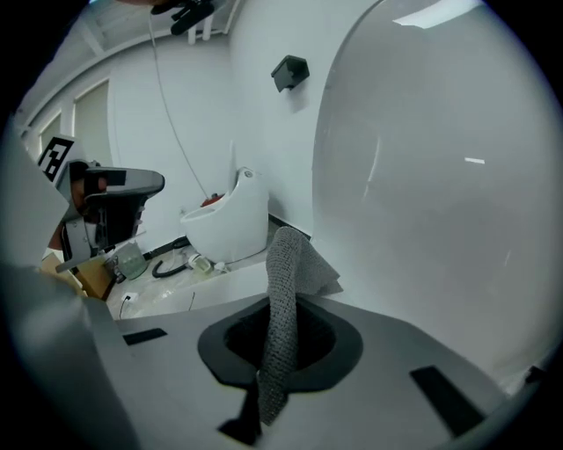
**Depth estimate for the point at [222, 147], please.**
Roughly 53.2 in from the viewpoint.

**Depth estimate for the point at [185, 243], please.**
Roughly 51.7 in from the viewpoint.

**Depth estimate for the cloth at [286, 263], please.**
Roughly 3.9 in from the viewpoint.

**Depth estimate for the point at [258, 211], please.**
Roughly 34.9 in from the viewpoint.

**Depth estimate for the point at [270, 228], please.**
Roughly 55.2 in from the viewpoint.

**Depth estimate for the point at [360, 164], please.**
Roughly 6.0 in from the viewpoint.

